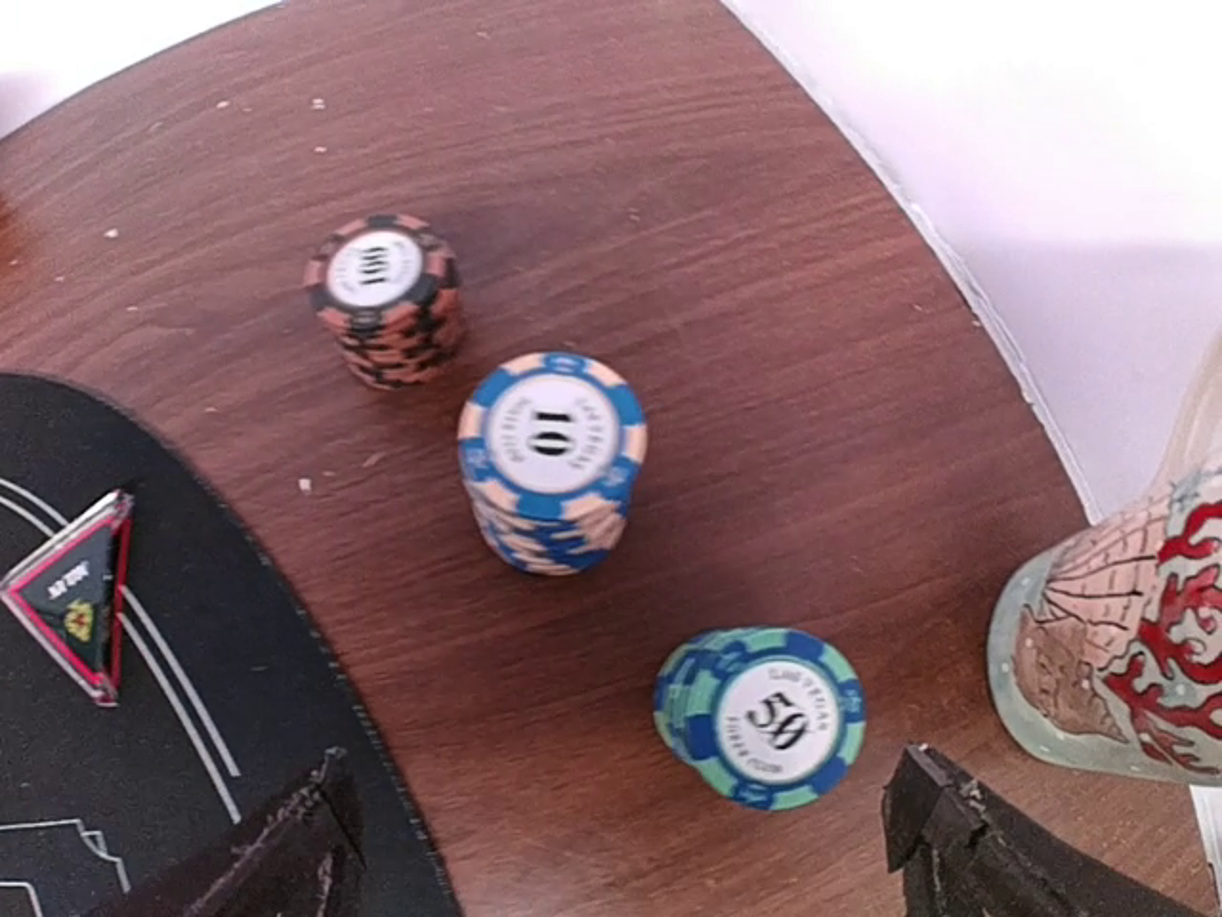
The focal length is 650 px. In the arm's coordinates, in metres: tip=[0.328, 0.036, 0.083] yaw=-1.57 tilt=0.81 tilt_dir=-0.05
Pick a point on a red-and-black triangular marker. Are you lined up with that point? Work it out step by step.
Red-and-black triangular marker: pixel (65, 591)
Going straight down, the gripper lands at: (617, 763)
Offset right in the picture ≈ -0.181 m
Offset up in the picture ≈ 0.037 m
Picture right, in the arm's axes = (cos(yaw), sin(yaw)) = (cos(-1.57), sin(-1.57)) = (0.001, -1.000)
Picture up, in the arm's axes = (-sin(yaw), cos(yaw)) = (1.000, 0.001)
Move = offset right * picture right + offset up * picture up = -0.181 * (0.001, -1.000) + 0.037 * (1.000, 0.001) = (0.037, 0.181) m
Goal = tip + move = (0.328, 0.036) + (0.037, 0.181) = (0.365, 0.217) m
Distance to move = sqrt(0.037^2 + 0.181^2) = 0.185 m
Lined up (within 0.02 m)? 0.185 >= 0.02, so no
